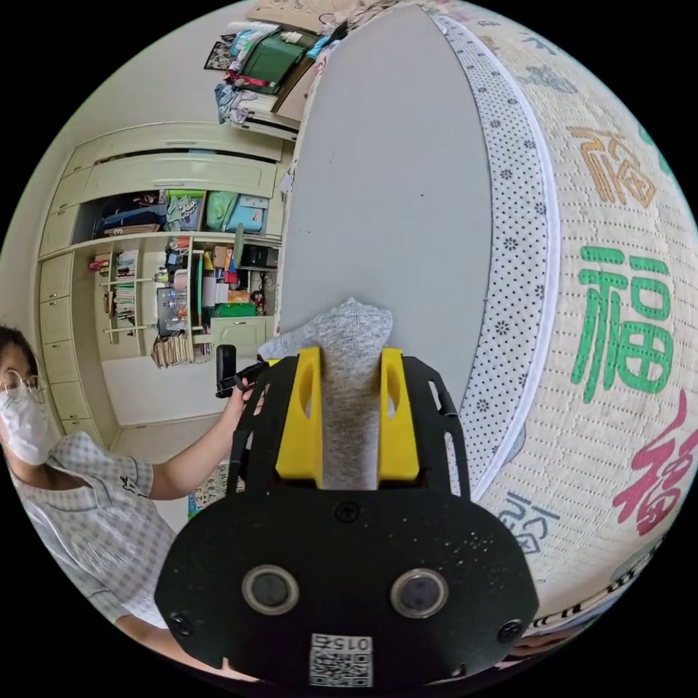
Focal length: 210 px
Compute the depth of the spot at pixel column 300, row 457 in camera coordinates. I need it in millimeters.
64

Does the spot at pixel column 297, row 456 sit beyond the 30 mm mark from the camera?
yes

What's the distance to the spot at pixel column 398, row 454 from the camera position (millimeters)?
65

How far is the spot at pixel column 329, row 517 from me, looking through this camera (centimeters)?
4.3

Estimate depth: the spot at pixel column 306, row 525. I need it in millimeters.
41

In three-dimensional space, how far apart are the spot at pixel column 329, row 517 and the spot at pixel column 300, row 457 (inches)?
1.0

